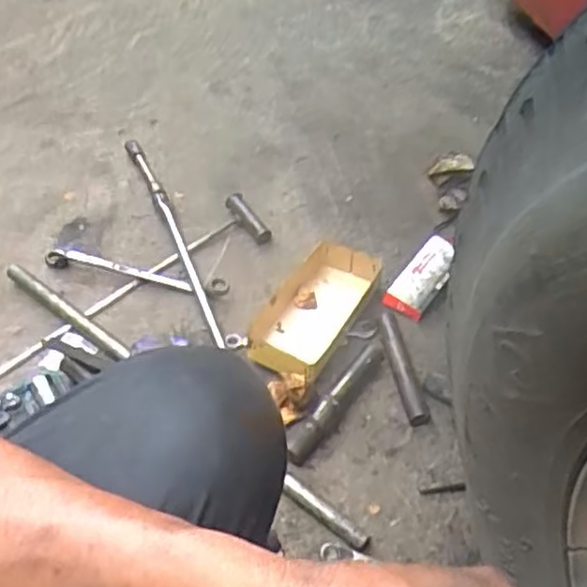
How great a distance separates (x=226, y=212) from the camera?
40.58 inches

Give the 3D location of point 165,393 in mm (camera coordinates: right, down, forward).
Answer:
(-62, 49, 339)

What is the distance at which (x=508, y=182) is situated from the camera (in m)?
0.34

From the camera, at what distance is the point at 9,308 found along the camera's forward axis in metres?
0.92

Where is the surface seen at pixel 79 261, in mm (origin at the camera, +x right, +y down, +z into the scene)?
(-290, -43, 952)

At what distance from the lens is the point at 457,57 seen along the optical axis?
127.1cm

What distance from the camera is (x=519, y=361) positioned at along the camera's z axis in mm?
349

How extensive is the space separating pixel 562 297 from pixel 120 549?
0.20 metres

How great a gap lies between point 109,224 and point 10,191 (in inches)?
6.88

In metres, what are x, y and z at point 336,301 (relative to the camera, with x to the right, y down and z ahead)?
(0.057, 0.011, 0.923)

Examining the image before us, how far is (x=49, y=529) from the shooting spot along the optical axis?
0.27 metres

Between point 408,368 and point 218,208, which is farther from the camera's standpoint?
point 218,208

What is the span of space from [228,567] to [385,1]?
1.40 metres

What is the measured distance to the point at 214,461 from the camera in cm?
32.9

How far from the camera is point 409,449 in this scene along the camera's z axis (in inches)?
31.78

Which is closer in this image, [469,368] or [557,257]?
[557,257]

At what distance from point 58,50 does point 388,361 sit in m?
0.80

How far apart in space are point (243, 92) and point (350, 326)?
1.654ft

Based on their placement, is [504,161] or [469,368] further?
[469,368]

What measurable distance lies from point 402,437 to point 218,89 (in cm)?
72.5

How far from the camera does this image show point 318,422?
797mm

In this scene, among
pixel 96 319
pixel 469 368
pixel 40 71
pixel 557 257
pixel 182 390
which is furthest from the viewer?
pixel 40 71

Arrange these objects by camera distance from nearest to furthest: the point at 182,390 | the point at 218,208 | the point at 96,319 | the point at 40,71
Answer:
the point at 182,390, the point at 96,319, the point at 218,208, the point at 40,71
